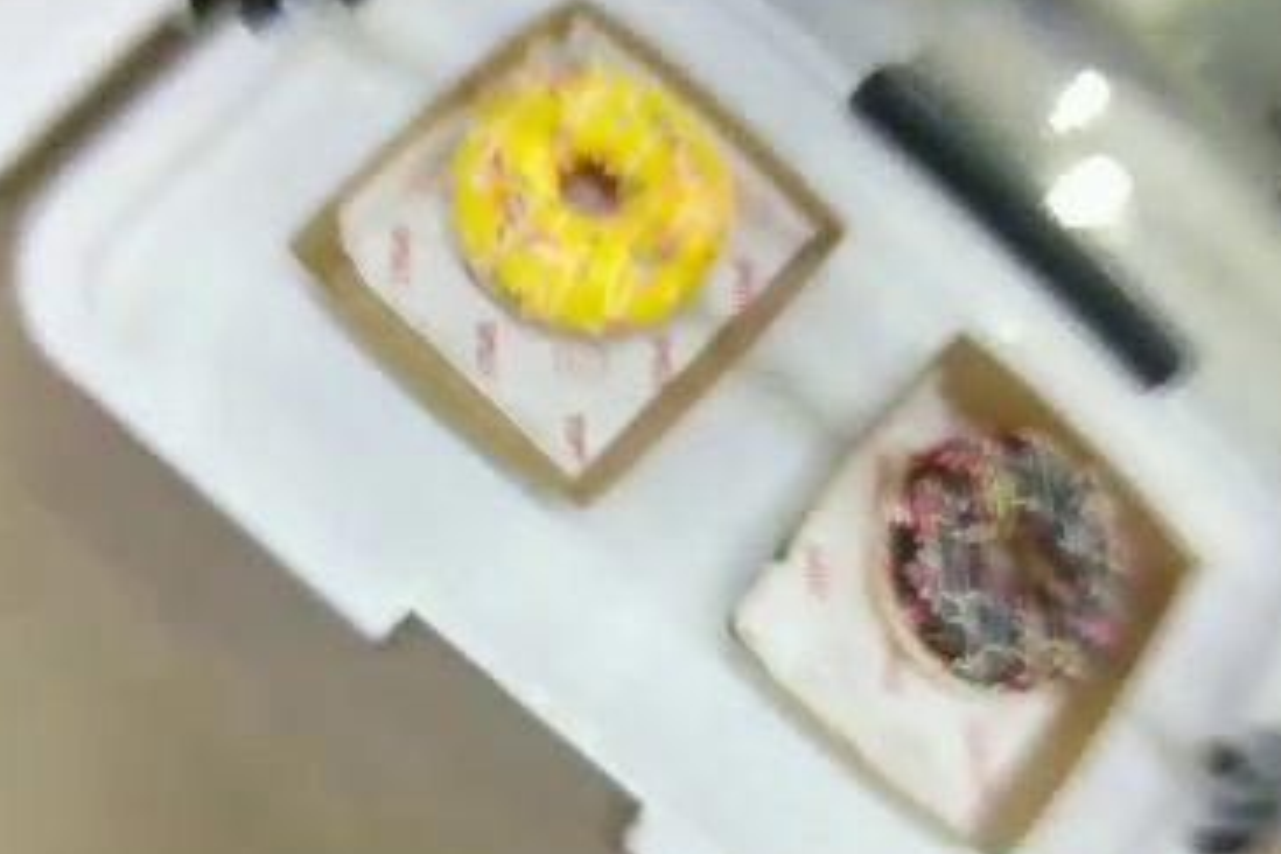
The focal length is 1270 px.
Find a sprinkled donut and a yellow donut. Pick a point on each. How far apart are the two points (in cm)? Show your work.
Sprinkled donut: at (1006, 547), depth ≈ 41.4 cm
Yellow donut: at (586, 173), depth ≈ 40.4 cm
Offset in the image plane ≈ 18.7 cm
Depth offset = 41.4 - 40.4 = 1.0 cm
Total distance = √(offset in the image plane² + depth offset²) = √(18.7² + 1.0²) = 18.7 cm
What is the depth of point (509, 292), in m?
0.404
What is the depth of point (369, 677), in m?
0.407
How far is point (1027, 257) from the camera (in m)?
0.251
